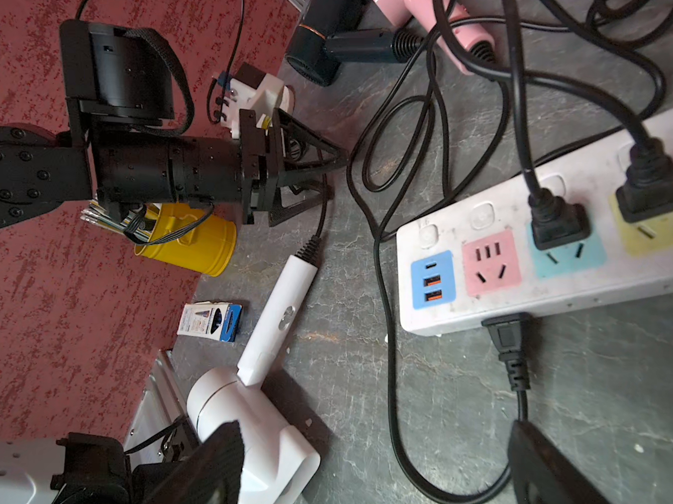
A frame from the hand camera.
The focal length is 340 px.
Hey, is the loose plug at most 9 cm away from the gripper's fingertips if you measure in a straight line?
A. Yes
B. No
B

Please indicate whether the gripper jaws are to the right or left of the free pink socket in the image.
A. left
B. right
A

